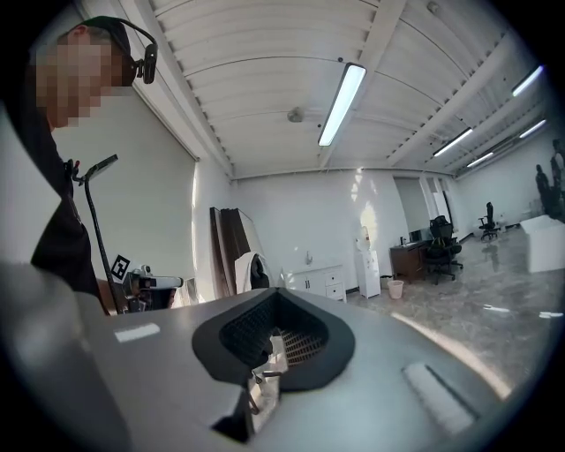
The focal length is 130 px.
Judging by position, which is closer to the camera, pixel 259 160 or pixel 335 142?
pixel 335 142

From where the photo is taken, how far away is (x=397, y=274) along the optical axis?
2.28 meters

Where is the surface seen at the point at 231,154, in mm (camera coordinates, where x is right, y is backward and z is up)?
(-882, -2256, 1327)

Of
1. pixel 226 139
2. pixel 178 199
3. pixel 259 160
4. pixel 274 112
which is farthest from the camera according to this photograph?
pixel 259 160

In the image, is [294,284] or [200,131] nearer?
[200,131]

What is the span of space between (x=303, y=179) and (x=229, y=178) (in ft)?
5.28

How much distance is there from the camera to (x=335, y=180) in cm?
286.3

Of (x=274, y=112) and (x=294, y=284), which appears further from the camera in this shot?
(x=294, y=284)

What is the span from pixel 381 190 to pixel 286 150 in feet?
8.40

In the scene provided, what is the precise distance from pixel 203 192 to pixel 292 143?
170.7 centimetres

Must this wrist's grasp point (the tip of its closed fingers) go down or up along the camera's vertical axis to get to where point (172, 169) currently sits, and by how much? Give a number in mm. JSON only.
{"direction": "up", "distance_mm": 704}

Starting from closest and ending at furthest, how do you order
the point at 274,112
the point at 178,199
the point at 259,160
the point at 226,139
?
the point at 178,199 < the point at 274,112 < the point at 226,139 < the point at 259,160

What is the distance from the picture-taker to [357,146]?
2.30 m

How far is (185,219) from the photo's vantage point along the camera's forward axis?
4.768 feet

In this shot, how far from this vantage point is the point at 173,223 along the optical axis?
122.2 cm

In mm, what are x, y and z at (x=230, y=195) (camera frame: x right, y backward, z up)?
(-1021, -2713, 640)

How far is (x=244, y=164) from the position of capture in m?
2.61

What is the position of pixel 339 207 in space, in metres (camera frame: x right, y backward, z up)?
(1.325, -2.750, 0.386)

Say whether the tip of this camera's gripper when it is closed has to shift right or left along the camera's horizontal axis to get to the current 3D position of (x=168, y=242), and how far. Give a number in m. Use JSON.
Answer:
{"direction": "left", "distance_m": 1.099}

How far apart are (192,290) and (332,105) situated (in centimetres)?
273.7

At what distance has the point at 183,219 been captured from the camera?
139.9cm

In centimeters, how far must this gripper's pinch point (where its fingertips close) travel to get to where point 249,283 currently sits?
96.8

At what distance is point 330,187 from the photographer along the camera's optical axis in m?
2.83

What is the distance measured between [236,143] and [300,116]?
4.065 ft

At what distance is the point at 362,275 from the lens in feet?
7.14

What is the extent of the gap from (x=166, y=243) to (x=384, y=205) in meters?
4.12

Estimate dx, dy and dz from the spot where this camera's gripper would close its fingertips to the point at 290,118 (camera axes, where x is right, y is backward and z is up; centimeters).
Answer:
(14.3, -115.3, 125.4)
